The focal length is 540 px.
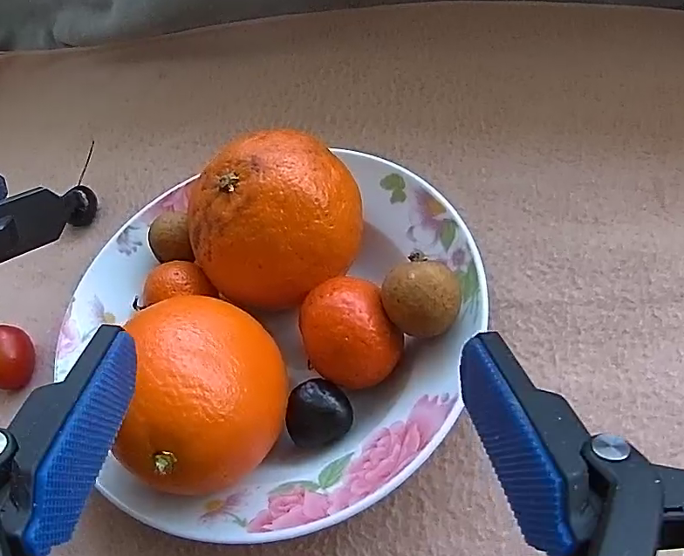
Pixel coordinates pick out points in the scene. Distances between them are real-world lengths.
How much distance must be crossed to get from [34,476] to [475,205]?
0.218 meters

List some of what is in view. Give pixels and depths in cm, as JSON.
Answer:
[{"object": "dark stemmed cherry", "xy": [84, 205], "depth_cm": 29.7}, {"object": "red cherry tomato", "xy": [7, 355], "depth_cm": 23.0}, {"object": "floral plate", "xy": [430, 205], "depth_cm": 21.7}]

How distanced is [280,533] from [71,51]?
0.465m

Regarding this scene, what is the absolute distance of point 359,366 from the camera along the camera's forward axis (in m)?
0.183

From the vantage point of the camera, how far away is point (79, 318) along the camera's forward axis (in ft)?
0.737

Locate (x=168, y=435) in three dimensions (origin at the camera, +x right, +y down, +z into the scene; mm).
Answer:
(-48, 46, 144)

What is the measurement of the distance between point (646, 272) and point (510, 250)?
0.204ft

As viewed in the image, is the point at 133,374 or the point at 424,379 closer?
the point at 133,374

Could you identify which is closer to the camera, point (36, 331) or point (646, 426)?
point (646, 426)

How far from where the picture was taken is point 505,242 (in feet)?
0.757

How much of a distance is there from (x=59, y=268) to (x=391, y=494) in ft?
0.749

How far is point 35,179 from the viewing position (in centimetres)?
34.7

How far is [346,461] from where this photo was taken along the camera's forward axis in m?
0.175

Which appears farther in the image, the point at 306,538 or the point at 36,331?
the point at 36,331

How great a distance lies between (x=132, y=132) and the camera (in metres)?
0.346

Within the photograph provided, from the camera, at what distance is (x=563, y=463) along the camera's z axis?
0.248ft

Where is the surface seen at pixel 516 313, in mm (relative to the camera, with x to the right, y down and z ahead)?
(71, 16, 211)

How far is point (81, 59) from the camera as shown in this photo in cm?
42.5
